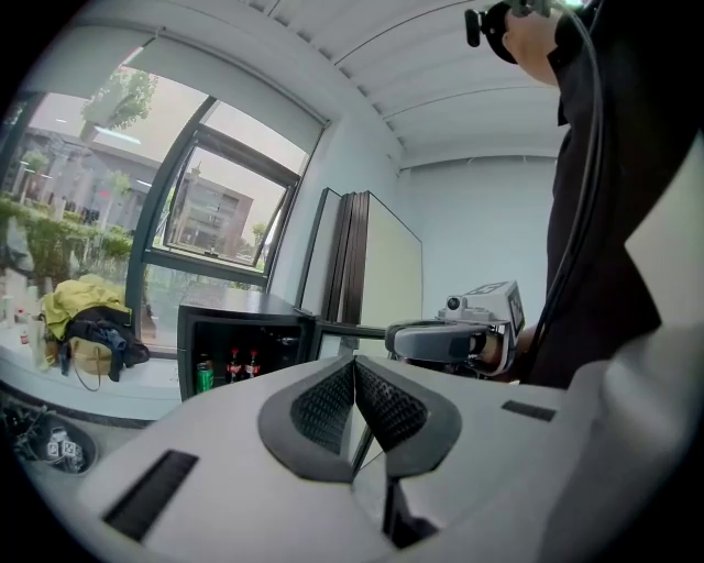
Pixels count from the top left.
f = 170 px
dist the bottles at (x=252, y=367) to the point at (x=303, y=180)? -> Roughly 4.4 feet.
What is the direct line distance between the point at (x=413, y=254) and the point at (x=349, y=190)? -> Roughly 2.5 feet.
quick check: the bottles at (x=252, y=367) or the point at (x=413, y=254) closer to cam? -> The bottles at (x=252, y=367).
How far off is the point at (x=349, y=190) from whoever took this picture? -> Roughly 4.1 feet.
